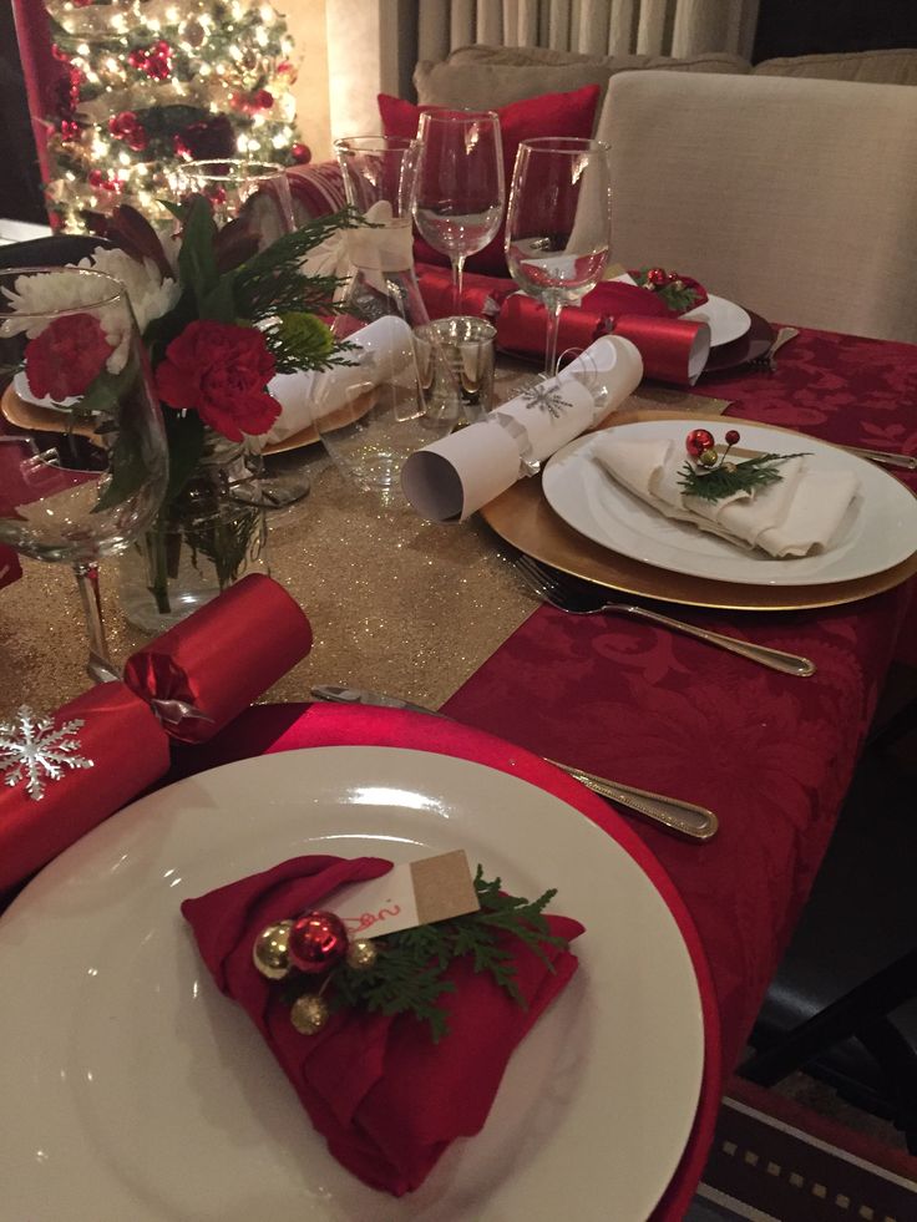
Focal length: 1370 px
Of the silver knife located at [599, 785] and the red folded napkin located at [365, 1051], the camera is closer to the red folded napkin.
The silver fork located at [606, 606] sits 77.9 centimetres from the camera.
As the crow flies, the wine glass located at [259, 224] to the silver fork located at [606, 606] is 28.9 centimetres.
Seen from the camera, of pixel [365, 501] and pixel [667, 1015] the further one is pixel [365, 501].
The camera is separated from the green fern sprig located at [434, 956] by 52.4 centimetres.
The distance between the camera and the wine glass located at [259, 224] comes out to 76.4 centimetres.
